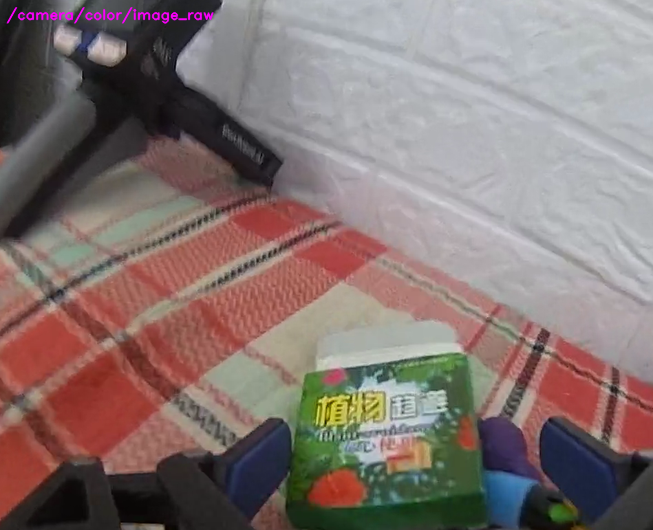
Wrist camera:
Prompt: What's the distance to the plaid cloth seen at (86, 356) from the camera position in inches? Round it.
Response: Roughly 7 inches

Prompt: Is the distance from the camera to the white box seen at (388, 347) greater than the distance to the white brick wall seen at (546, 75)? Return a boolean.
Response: False

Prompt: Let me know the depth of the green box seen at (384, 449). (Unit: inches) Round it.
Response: Roughly 6 inches

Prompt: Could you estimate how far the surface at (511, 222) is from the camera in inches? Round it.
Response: Roughly 11 inches

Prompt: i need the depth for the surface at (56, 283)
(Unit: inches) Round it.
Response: Roughly 9 inches

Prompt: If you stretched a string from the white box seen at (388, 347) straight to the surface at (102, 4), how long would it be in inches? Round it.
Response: Roughly 10 inches

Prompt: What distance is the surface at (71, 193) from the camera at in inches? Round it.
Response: Roughly 11 inches

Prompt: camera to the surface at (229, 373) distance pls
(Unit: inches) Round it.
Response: Roughly 8 inches

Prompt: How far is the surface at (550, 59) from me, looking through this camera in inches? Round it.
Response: Roughly 10 inches

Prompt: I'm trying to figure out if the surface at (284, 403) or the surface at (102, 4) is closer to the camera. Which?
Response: The surface at (284, 403)

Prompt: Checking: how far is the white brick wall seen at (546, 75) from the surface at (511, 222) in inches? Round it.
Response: Roughly 4 inches

